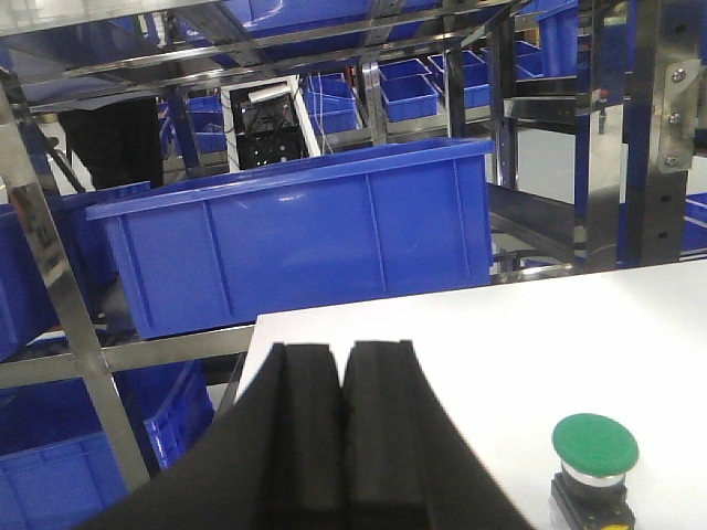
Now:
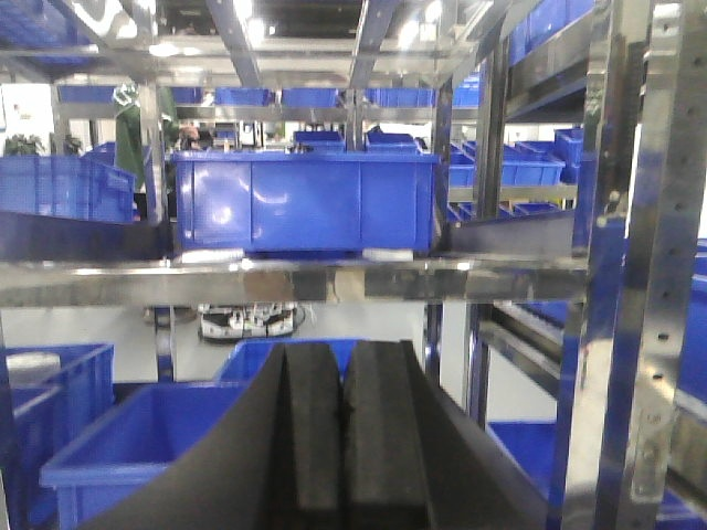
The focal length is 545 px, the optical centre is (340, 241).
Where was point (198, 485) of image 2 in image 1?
on the gripper
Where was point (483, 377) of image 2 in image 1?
[510, 159]
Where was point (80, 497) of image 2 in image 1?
[129, 228]
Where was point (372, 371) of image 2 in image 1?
on the gripper
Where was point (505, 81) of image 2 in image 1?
out of view
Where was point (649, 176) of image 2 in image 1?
out of view
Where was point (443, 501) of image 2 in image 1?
on the gripper
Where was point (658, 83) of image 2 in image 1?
out of view
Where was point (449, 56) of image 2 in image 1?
out of view
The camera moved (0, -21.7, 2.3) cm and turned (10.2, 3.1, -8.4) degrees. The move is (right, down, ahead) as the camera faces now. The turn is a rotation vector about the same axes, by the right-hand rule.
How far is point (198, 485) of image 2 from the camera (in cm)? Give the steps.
Match in image 1: it moves with the camera, so can't triangulate
Depth: about 6.8 cm
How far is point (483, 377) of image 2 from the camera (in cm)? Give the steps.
Match in image 1: (510, 159)
Lens distortion: small
With the camera's turn undone = (510, 159) rotated by (-10.2, -3.1, 8.4) degrees = (480, 280)
Shift in y = 280 - 377 = -97 px
Pixels from centre = 280 - 241 = 39 px
Depth = (focal length * move down - pixels from centre * move ahead) / shift = (545 * (-21.7) - 39 * 2.3) / (-97) = (-11826.5 - 89.7) / (-97) = -11916.2 / (-97) = 122.8 cm
